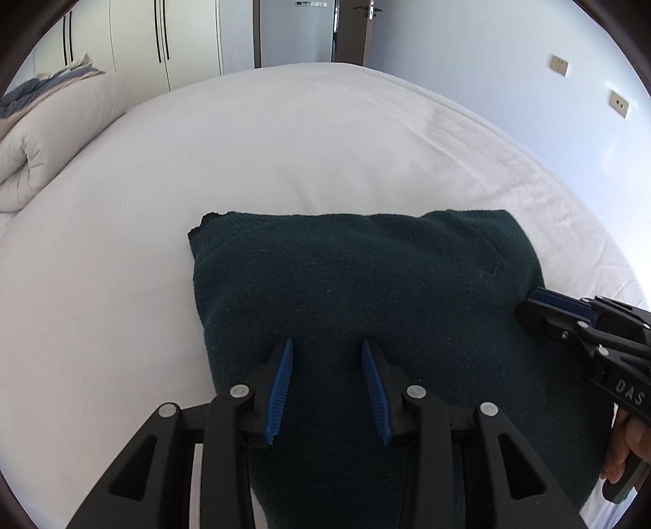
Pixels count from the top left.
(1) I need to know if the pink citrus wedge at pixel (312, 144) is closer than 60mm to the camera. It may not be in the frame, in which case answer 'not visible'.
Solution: not visible
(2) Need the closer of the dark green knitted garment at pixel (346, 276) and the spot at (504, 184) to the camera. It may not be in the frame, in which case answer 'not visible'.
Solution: The dark green knitted garment at pixel (346, 276).
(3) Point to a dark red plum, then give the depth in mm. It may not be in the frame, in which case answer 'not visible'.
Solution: not visible
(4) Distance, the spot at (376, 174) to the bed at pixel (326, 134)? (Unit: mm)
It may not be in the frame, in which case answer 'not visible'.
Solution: 107mm.
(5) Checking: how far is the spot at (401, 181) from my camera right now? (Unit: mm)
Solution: 210mm.
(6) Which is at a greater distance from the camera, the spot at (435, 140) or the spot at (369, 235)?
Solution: The spot at (435, 140).
